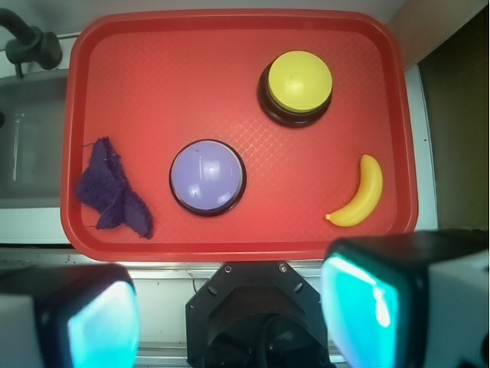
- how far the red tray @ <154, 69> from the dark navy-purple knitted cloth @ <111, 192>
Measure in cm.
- That's roughly 16 centimeters.
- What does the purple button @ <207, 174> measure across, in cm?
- That'd be about 8 centimeters.
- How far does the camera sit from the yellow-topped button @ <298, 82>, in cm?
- Roughly 27 centimeters from the viewpoint.
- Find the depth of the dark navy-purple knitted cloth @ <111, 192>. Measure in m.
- The depth is 0.27 meters.
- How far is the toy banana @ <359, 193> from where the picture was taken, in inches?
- Its depth is about 11 inches.
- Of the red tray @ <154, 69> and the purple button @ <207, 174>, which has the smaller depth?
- The purple button is closest.
